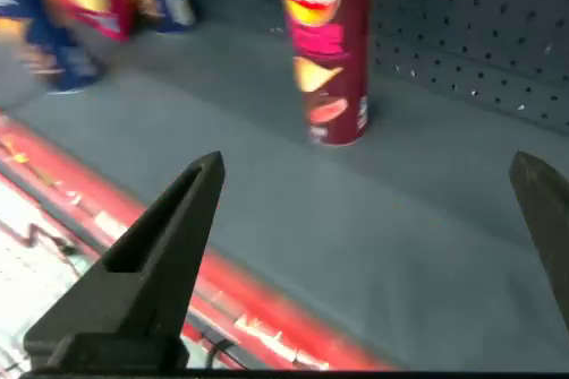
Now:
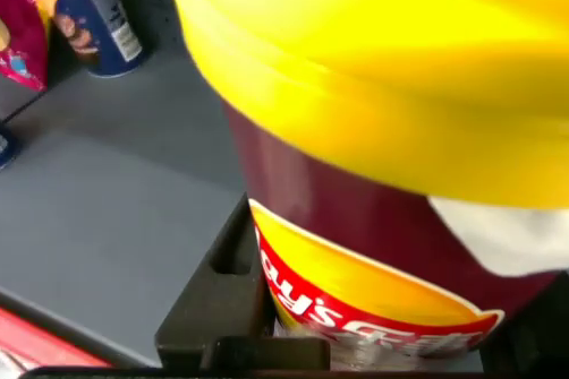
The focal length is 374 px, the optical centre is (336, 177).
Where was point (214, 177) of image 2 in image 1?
[225, 104]
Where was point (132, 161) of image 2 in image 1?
[172, 89]
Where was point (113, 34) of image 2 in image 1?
[178, 4]
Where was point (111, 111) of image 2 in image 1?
[166, 58]
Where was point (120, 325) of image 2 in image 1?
[143, 178]
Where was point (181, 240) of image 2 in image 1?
[192, 138]
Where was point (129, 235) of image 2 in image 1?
[160, 132]
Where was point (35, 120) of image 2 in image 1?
[117, 60]
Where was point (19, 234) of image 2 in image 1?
[95, 124]
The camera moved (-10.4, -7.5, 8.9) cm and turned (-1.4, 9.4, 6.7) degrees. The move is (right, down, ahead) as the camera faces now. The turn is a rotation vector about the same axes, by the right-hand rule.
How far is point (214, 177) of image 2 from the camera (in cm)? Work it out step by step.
Same point in image 1: (225, 104)
Lens distortion: small
Corrected for the turn = (225, 104) rotated by (1.4, -9.4, -6.7) degrees = (144, 107)
Disparity in x = 144 - 214 = -70 px
Pixels from centre = 144 - 336 = -192 px
Depth = (focal length * move right - pixels from centre * move ahead) / disparity = (374 * (-10.4) - (-192) * 8.9) / (-70) = (-3889.6 - (-1708.8)) / (-70) = -2180.8 / (-70) = 31.2 cm
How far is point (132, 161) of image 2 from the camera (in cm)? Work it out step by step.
Same point in image 1: (172, 89)
Lens distortion: small
Corrected for the turn = (172, 89) rotated by (1.4, -9.4, -6.7) degrees = (80, 96)
Disparity in y = 96 - 161 = -65 px
Pixels from centre = 96 - 177 = -81 px
Depth = (focal length * move down - pixels from centre * move ahead) / disparity = (374 * (-7.5) - (-81) * 8.9) / (-65) = (-2805 - (-720.9)) / (-65) = -2084.1 / (-65) = 32.1 cm
